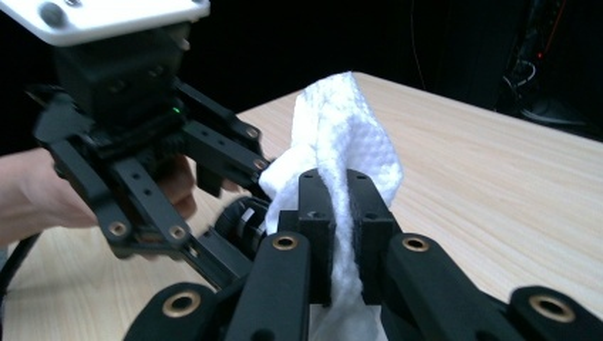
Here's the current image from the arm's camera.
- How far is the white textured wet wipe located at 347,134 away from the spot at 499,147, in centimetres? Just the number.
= 36.5
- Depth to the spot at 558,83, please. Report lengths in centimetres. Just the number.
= 154.5
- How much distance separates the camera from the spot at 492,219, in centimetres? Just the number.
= 29.3
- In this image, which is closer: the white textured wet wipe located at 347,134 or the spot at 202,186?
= white textured wet wipe located at 347,134
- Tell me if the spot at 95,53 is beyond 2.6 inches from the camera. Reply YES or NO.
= YES
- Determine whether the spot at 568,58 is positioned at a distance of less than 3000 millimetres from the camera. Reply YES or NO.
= YES
